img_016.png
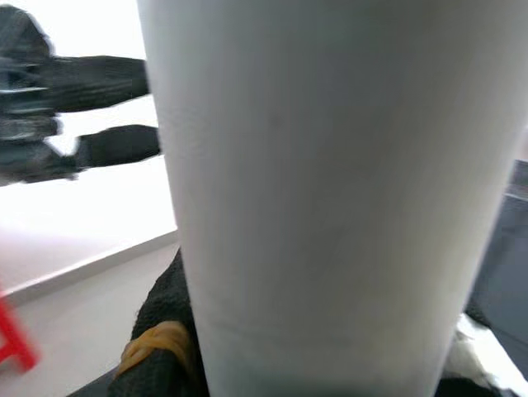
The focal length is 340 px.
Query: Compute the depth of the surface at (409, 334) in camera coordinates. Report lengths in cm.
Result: Maybe 5.5 centimetres.
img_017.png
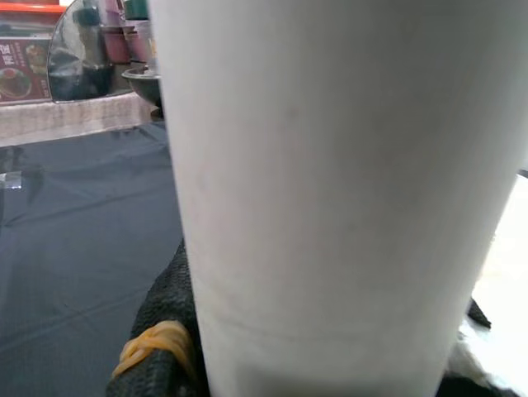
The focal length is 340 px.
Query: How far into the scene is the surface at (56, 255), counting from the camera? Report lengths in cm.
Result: Approximately 35.7 centimetres.
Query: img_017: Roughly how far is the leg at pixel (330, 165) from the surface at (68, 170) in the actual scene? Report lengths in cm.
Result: roughly 61.3 centimetres
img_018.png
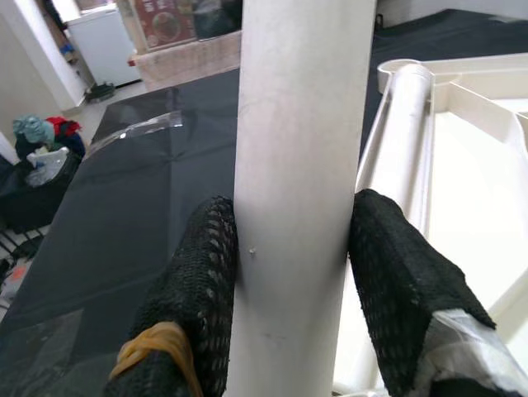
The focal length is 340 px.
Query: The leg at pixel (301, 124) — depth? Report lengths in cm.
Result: I'd say 7.5 centimetres.
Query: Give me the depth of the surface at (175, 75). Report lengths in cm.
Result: 114.6 centimetres or so.
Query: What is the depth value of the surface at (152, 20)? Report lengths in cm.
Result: I'd estimate 108.7 centimetres.
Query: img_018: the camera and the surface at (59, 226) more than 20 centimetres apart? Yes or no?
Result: yes
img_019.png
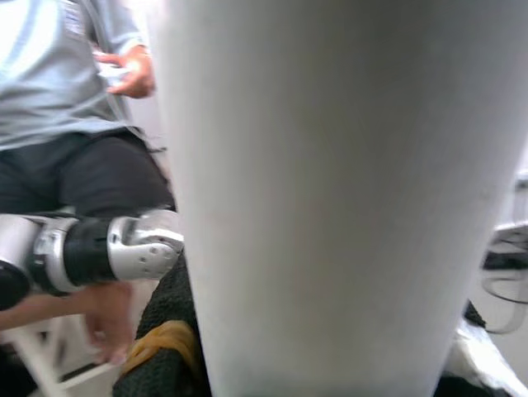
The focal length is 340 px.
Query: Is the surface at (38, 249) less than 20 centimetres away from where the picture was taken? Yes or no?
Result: no
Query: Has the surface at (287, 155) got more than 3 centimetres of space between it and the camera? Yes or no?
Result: yes
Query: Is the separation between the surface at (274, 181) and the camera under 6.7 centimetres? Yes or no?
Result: yes
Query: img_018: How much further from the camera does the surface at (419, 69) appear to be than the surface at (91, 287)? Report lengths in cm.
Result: The surface at (419, 69) sits 12.1 centimetres further back.
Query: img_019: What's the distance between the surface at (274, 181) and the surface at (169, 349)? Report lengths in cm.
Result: Around 3.9 centimetres.
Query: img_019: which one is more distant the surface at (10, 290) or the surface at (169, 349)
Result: The surface at (10, 290), I'd say.
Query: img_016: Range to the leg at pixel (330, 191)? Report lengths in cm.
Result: Roughly 4.2 centimetres from the viewpoint.
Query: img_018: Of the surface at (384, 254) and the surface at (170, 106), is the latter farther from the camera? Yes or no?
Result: yes
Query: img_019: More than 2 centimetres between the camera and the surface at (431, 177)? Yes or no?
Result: yes
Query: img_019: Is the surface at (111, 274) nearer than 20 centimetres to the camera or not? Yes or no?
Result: no
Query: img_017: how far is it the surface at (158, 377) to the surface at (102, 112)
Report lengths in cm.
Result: I'd say 122.8 centimetres.
